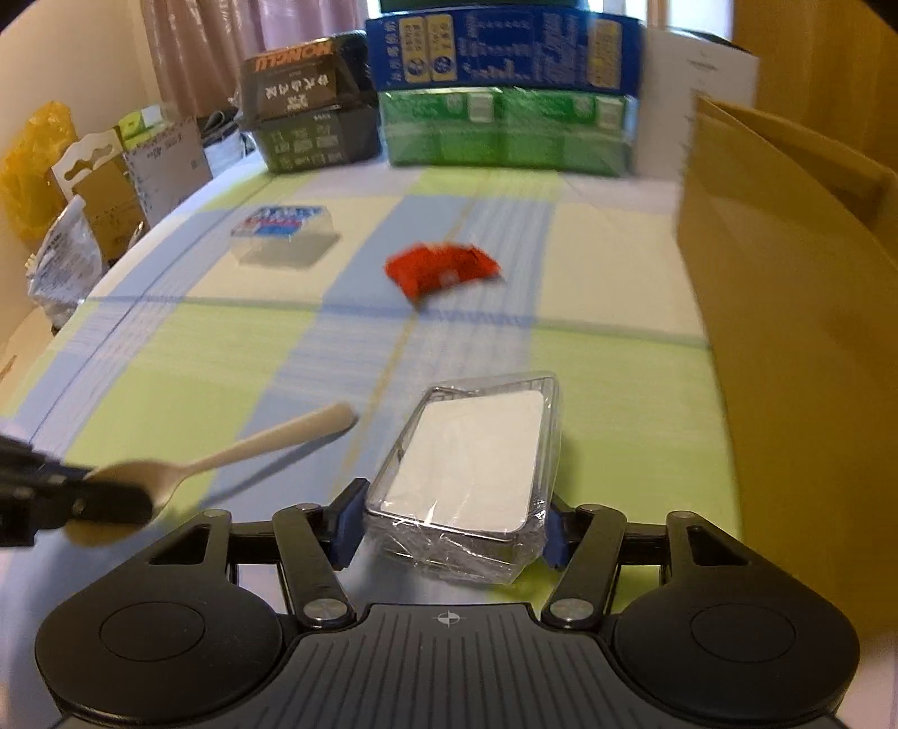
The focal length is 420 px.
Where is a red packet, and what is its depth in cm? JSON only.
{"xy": [422, 269], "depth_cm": 25.2}
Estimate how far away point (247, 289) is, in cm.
29.4
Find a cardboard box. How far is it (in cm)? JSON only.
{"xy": [684, 67], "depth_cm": 27.1}
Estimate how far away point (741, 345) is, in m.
0.169
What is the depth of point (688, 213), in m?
0.254
